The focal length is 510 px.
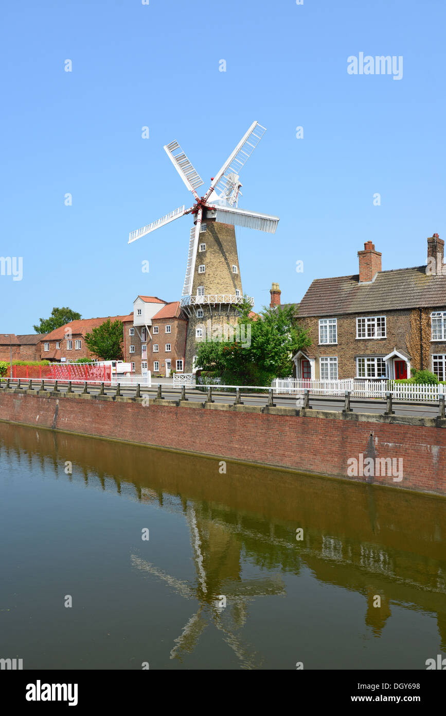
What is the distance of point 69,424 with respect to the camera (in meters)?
36.0

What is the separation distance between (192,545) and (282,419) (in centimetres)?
858

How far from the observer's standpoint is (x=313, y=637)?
964 centimetres

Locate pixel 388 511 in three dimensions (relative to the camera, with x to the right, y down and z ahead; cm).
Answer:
(534, 493, 1656)

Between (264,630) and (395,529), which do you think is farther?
(395,529)

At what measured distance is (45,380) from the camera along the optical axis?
46.9m

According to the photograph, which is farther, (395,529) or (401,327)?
(401,327)

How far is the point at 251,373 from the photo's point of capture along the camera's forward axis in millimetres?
37281

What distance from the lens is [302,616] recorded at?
10.5m

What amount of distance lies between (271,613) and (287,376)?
29.1 metres

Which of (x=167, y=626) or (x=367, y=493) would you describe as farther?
(x=367, y=493)

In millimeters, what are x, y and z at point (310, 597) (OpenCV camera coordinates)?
(1934, 5254, 11297)

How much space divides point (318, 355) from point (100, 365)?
2027cm

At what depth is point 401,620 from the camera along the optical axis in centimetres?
1025

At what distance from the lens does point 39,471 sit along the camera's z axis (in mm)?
24875

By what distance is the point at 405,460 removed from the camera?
18203 millimetres

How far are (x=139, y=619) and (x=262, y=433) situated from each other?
13015mm

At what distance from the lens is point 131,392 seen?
33.9 meters

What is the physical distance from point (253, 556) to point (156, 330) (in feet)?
171

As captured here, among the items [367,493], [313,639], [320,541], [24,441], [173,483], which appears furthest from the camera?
[24,441]

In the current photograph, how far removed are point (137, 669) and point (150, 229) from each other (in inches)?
1812

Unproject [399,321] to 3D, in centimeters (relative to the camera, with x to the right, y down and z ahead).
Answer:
(1198, -246, 3488)

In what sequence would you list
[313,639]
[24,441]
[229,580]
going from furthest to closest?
[24,441], [229,580], [313,639]
